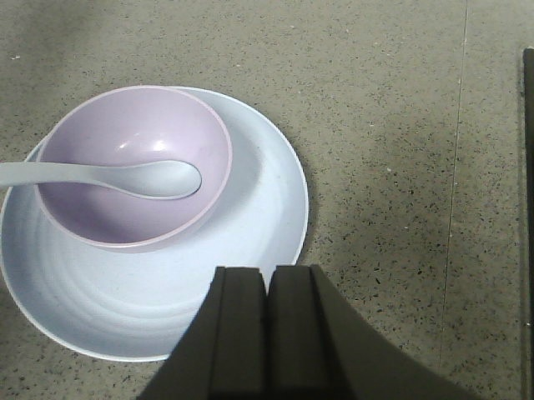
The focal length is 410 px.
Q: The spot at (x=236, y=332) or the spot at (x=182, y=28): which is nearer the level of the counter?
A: The spot at (x=182, y=28)
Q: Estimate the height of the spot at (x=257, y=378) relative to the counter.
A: 216 millimetres
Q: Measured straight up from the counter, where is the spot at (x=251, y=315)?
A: 202 millimetres
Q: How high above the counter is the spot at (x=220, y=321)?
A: 204 millimetres
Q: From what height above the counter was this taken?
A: 296 millimetres
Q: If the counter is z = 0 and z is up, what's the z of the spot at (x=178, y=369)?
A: 216 millimetres
